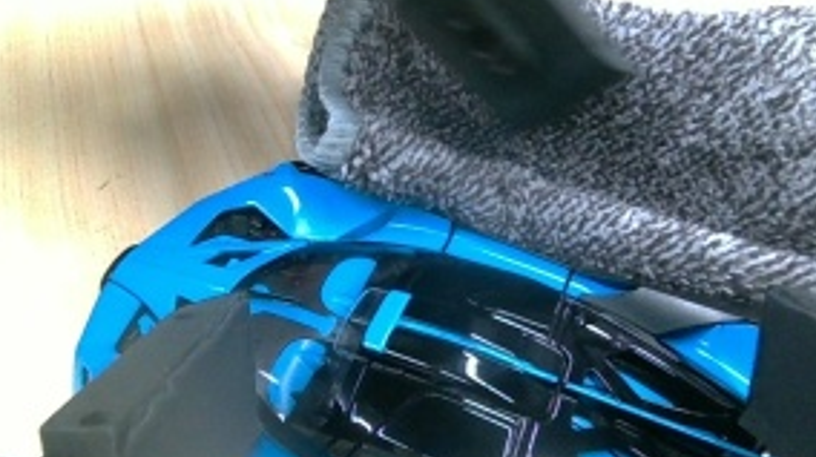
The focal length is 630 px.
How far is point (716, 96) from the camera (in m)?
0.104
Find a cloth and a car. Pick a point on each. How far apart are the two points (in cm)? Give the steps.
Cloth: pixel (791, 159), depth ≈ 10.1 cm
Car: pixel (504, 452), depth ≈ 9.2 cm
Difference in the image plane ≈ 6.6 cm
Depth difference = 10.1 - 9.2 = 0.9 cm
Total distance = sqrt(difference in the image plane^2 + depth difference^2) = sqrt(6.6^2 + 0.9^2) = 6.7 cm
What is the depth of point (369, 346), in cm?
9.9
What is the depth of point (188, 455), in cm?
6.8
